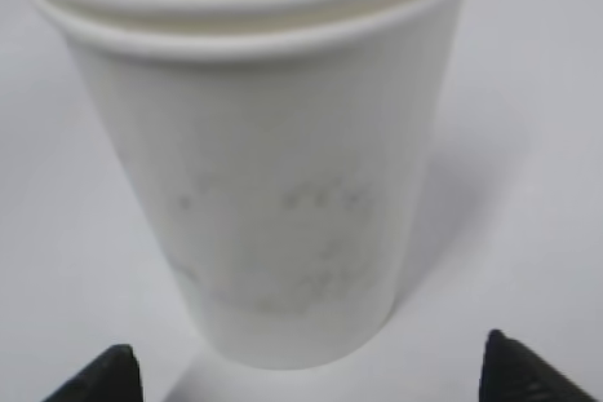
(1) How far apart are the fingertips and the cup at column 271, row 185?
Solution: around 4.4 cm
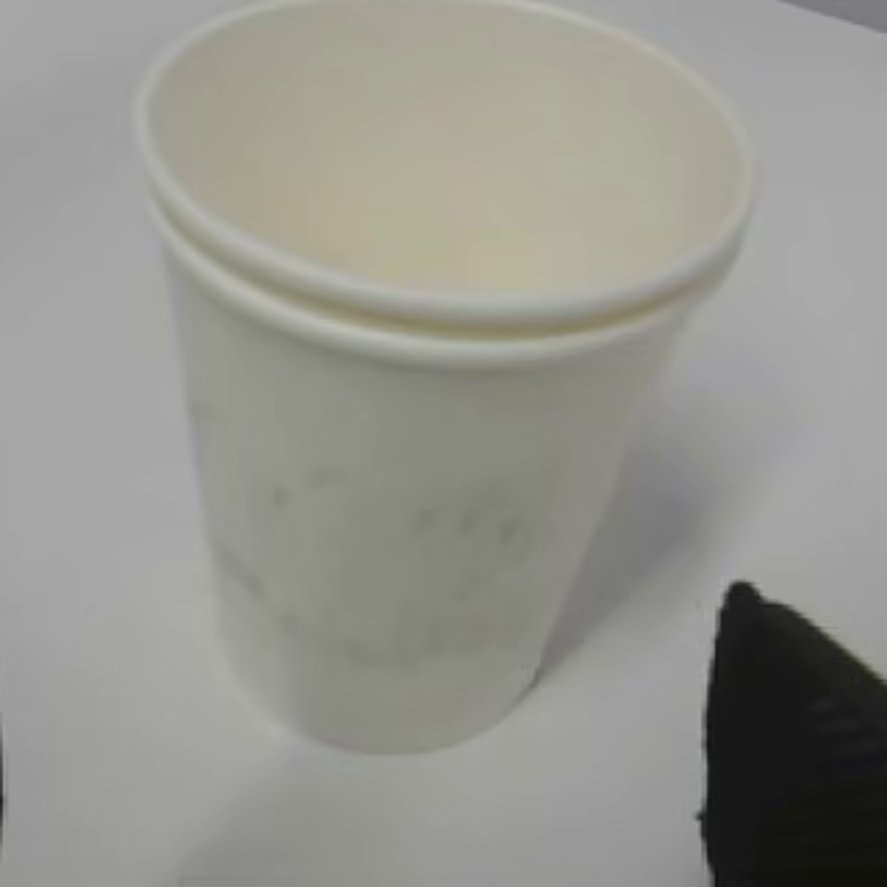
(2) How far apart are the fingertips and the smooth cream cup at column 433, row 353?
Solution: around 4.0 cm
